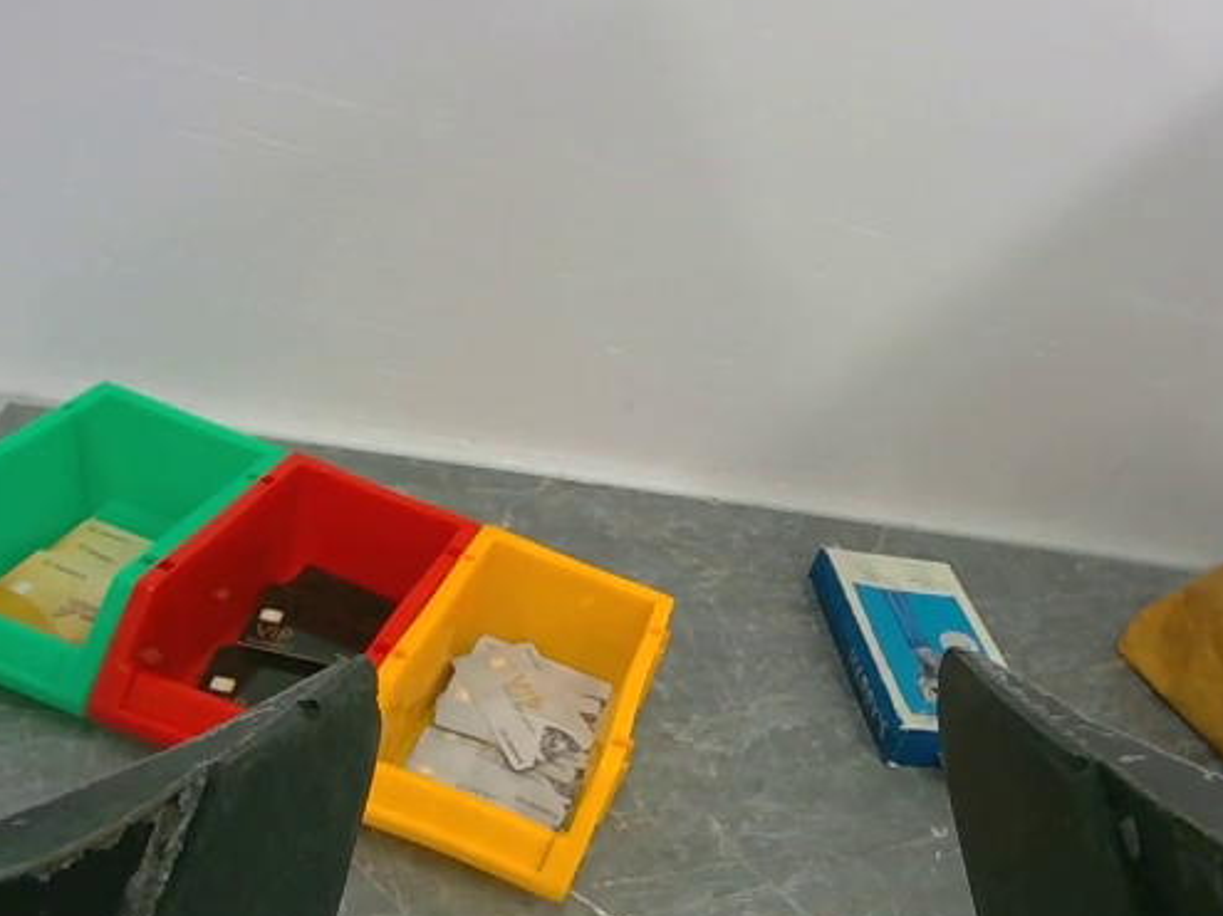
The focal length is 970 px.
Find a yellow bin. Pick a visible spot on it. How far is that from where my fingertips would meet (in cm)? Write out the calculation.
Where the fingertips would meet: at (655, 685), depth ≈ 14.9 cm
Yellow bin: at (513, 590), depth ≈ 57.1 cm
Forward = object depth - fingertip depth = 57.1 - 14.9 = 42.2 cm
Right of the fingertips ≈ -8.9 cm
Down from the fingertips ≈ 0.0 cm
Straight-line distance = √(forward² + right² + down²) = √(42.2² + (-8.9)² + 0.0²) = 43.1 cm
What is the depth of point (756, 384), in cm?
79.6
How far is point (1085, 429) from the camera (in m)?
0.89
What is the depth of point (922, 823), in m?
0.59
